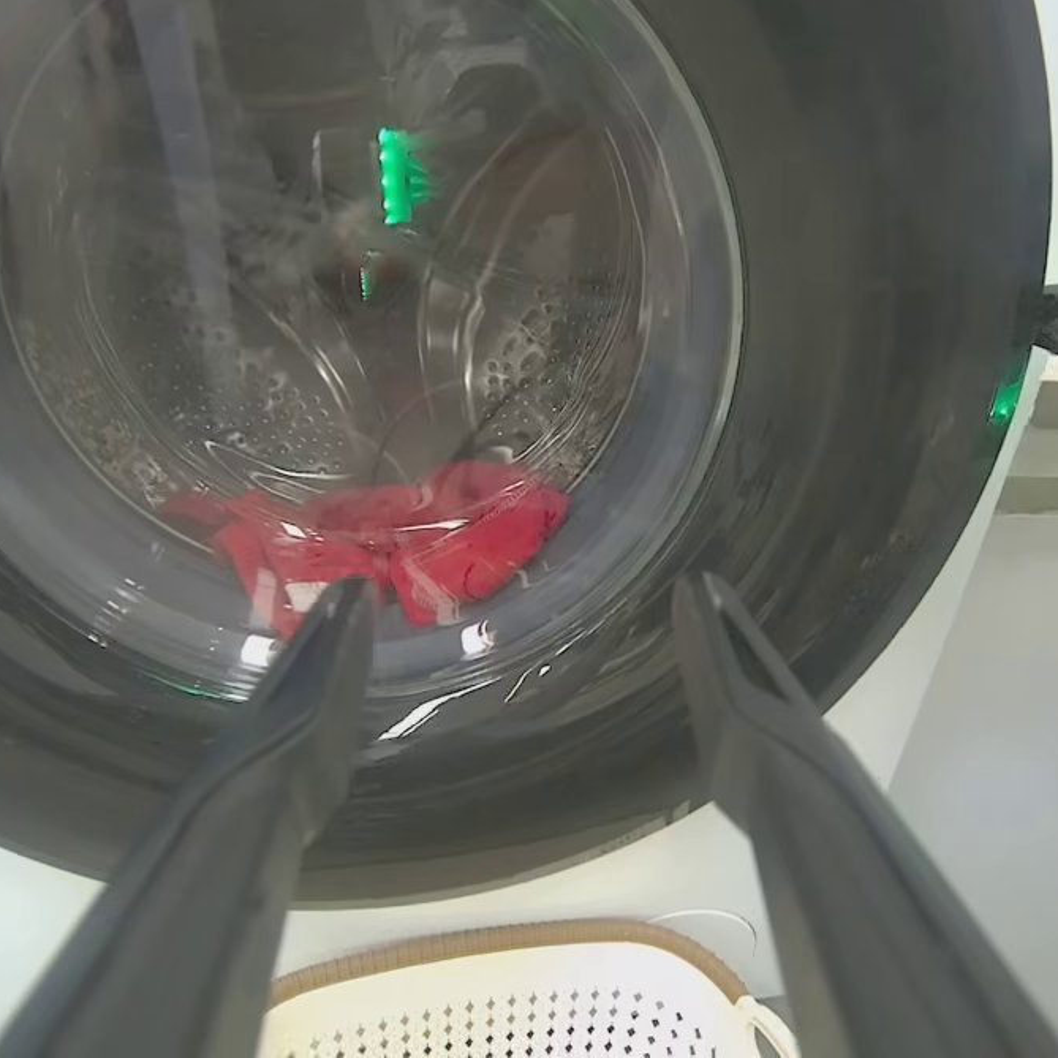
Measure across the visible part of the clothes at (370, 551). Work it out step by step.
True size ≈ 16.2 cm
Endpoints: (235, 568), (555, 530)
Size in pixels = √((555 − 235)² + (568 − 530)²) = 322 px
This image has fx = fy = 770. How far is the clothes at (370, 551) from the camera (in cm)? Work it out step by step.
Distance from the camera = focal length × true size / size in pixels = 770 × 16.2 / 322 = 38.7 cm
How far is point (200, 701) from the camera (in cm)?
33.7
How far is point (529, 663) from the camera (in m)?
0.36
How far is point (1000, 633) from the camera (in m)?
1.05
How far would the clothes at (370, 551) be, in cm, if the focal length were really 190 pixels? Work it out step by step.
Distance from the camera = focal length × true size / size in pixels = 190 × 16.2 / 322 = 9.6 cm
